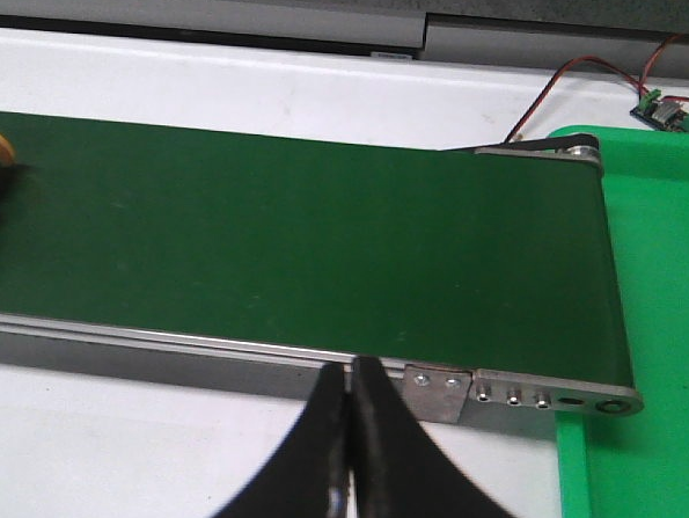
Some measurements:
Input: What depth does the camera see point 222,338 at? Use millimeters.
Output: It's about 295 millimeters away.
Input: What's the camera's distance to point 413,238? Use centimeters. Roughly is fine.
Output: Somewhere near 33 centimeters.
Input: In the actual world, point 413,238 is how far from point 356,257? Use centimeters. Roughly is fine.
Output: Close to 4 centimeters.
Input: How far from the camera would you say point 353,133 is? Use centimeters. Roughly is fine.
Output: Approximately 48 centimeters.
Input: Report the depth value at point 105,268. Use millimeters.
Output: About 318 millimeters from the camera.
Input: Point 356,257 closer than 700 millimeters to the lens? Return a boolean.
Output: True
